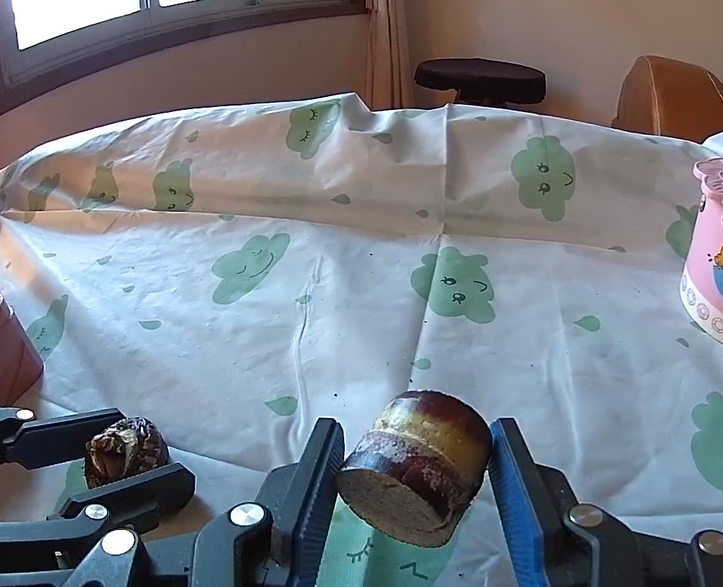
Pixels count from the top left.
The z-distance from the camera to pixel (221, 122) is 34 centimetres.
The z-distance from the camera to pixel (434, 5) is 202 centimetres.
The z-distance from the camera to pixel (189, 189) is 33 centimetres.
The z-distance from the camera to pixel (166, 525) is 14 centimetres.
